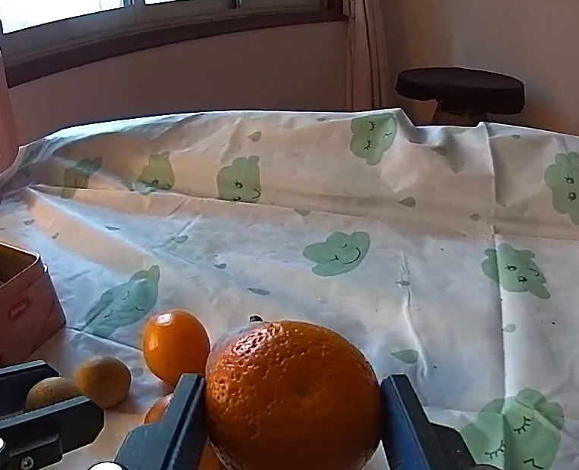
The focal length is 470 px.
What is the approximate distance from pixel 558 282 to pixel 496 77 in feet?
6.582

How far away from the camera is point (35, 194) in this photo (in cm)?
46.0

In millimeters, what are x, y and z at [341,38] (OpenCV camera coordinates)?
(265, -1011, 2226)

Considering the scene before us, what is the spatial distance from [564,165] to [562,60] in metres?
2.119

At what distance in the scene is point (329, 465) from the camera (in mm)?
95

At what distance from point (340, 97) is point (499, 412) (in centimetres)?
228.2

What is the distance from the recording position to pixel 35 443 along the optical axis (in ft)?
0.390

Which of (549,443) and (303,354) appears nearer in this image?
(303,354)

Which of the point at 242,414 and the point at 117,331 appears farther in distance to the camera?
the point at 117,331

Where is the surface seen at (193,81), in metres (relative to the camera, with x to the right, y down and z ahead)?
(-0.345, -0.558, 1.595)

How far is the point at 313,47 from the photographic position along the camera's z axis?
2074mm

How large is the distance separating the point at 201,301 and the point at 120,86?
1.300 meters

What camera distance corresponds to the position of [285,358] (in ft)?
0.347

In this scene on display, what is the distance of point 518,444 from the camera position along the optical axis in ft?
0.545

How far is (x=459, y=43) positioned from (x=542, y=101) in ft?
1.744

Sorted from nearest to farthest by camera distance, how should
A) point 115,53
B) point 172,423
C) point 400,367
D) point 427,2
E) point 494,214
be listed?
point 172,423, point 400,367, point 494,214, point 115,53, point 427,2

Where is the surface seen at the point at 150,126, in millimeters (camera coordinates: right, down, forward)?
(-147, -116, 472)

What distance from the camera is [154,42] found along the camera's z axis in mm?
1417

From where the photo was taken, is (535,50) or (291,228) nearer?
(291,228)

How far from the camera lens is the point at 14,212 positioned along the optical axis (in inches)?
17.32

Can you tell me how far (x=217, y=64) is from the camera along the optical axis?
5.458ft

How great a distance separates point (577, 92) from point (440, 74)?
2.411ft

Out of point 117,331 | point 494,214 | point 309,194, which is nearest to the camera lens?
point 117,331
